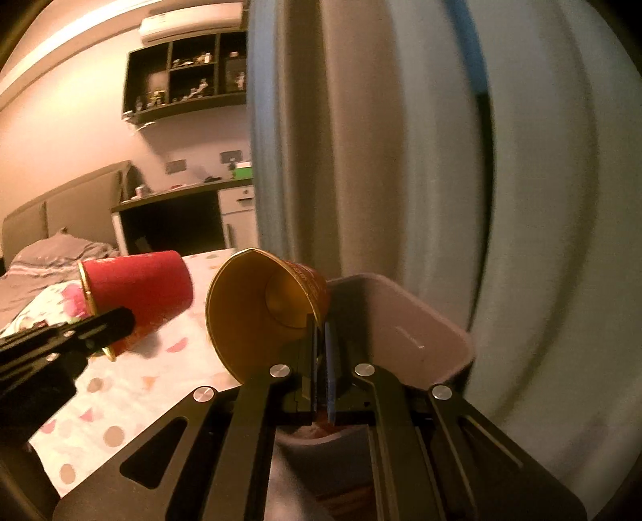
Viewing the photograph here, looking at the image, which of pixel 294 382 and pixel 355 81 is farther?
pixel 355 81

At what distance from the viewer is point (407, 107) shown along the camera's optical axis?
0.859 feet

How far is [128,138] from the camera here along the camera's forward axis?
1361 mm

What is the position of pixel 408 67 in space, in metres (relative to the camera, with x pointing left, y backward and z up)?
(-0.111, -0.226, 0.248)

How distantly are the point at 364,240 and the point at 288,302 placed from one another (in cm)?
25.0

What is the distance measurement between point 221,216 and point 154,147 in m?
0.983

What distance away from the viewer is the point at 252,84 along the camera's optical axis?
971mm

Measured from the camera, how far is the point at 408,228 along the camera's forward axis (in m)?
0.336

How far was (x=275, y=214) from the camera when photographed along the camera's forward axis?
62.1 centimetres

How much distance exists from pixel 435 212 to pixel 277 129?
423mm

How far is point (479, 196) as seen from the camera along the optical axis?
0.199 m

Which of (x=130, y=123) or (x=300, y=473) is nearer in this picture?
(x=300, y=473)

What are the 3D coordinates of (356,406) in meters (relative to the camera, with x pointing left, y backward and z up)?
(-0.011, -0.065, -0.043)

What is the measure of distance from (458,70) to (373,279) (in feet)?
1.032

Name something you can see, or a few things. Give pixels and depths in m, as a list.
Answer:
- open grey bin (421, 320): 0.298 m

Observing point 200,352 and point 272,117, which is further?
point 272,117

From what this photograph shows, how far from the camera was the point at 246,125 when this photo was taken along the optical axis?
172.1 centimetres

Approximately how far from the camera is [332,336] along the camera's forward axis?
10.0 centimetres
